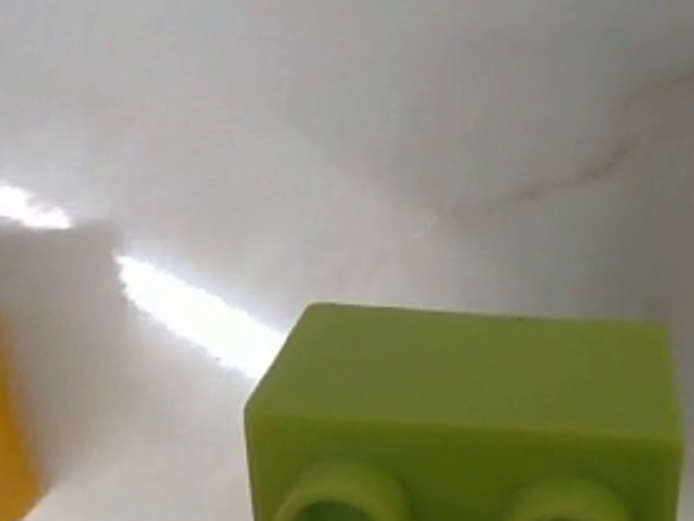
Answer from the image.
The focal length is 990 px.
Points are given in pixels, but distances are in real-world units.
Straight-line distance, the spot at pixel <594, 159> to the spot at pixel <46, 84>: 7 cm.
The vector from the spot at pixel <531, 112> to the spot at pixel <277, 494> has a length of 6 cm.
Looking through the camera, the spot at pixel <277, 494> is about 7 cm away.
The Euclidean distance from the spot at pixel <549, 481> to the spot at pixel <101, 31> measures 9 cm.
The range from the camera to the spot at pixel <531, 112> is 12 cm.
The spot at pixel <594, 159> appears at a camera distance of 12 cm.
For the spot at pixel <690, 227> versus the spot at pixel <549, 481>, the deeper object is the spot at pixel <690, 227>.
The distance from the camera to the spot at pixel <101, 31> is 13 cm.
